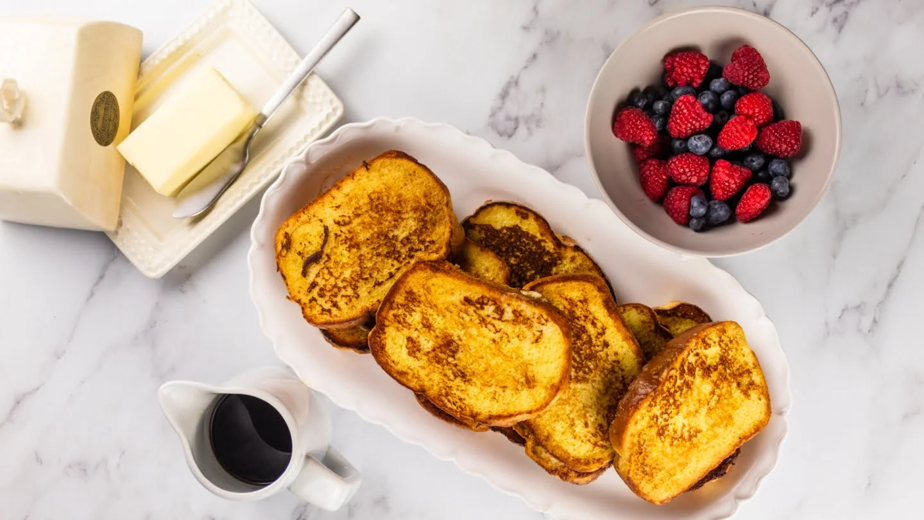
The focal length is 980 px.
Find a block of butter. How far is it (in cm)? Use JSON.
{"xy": [187, 131], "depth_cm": 61.3}
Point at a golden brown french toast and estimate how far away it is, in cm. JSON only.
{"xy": [472, 344], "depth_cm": 57.5}
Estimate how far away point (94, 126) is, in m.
0.615
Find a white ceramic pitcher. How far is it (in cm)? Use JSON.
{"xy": [302, 425], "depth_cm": 58.5}
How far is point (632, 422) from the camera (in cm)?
55.0
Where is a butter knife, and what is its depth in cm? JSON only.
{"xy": [241, 146], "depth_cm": 63.1}
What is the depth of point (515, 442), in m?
0.607
